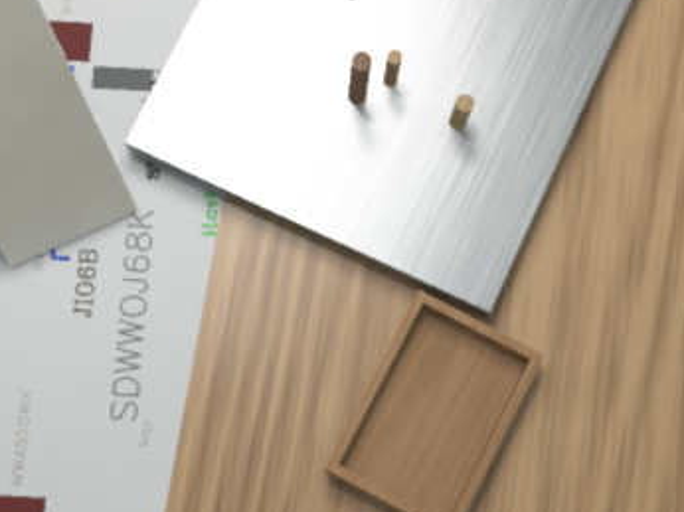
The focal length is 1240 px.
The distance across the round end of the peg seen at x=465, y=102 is 0.8 centimeters.
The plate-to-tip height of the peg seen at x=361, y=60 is 4.7 centimeters.
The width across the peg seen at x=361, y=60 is 0.9 centimeters.
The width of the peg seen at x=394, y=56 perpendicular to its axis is 0.7 centimeters.
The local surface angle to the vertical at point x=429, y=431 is 90 deg.
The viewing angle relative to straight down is 12 deg.
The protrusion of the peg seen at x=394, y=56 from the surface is 3.1 centimeters.
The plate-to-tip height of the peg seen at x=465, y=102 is 2.8 centimeters.
